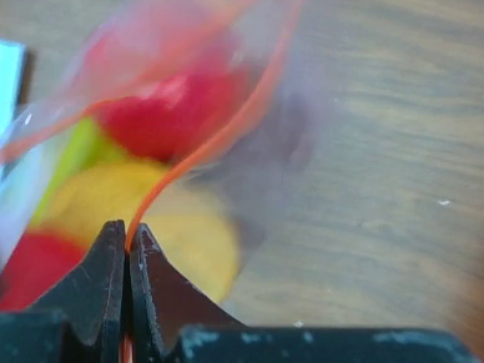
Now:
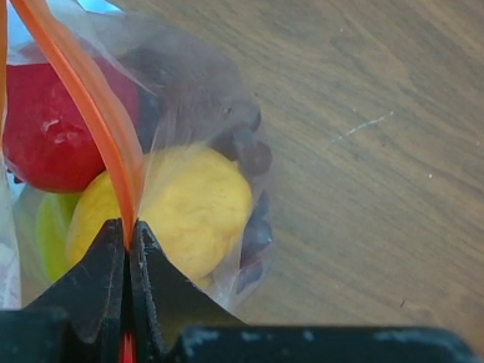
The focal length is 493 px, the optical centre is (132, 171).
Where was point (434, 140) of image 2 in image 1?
[329, 68]
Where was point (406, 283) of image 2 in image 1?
[353, 207]
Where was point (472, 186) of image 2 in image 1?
[380, 99]
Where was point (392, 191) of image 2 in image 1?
[308, 126]
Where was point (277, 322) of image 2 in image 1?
on the gripper
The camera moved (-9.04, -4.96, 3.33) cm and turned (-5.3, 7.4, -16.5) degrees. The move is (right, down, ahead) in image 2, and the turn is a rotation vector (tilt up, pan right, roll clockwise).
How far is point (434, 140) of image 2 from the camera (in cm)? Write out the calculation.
Same point in image 1: (329, 68)
Lens distortion: small
With the camera's turn undone = (329, 68) rotated by (5.3, -7.4, 16.5) degrees = (289, 76)
Parallax in x = 289 - 434 = -145 px
Pixels from centre = 289 - 132 = 157 px
Depth = (focal length * move right - pixels from centre * move ahead) / parallax = (493 * (-9.04) - 157 * 3.33) / (-145) = (-4456.72 - 522.81) / (-145) = -4979.53 / (-145) = 34.3 cm
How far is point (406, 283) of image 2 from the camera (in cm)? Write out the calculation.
Same point in image 1: (353, 207)
Lens distortion: small
With the camera's turn undone = (353, 207) rotated by (5.3, -7.4, 16.5) degrees = (268, 210)
Parallax in x = 268 - 406 = -138 px
Pixels from centre = 268 - 132 = 136 px
Depth = (focal length * move right - pixels from centre * move ahead) / parallax = (493 * (-9.04) - 136 * 3.33) / (-138) = (-4456.72 - 452.88) / (-138) = -4909.6 / (-138) = 35.6 cm
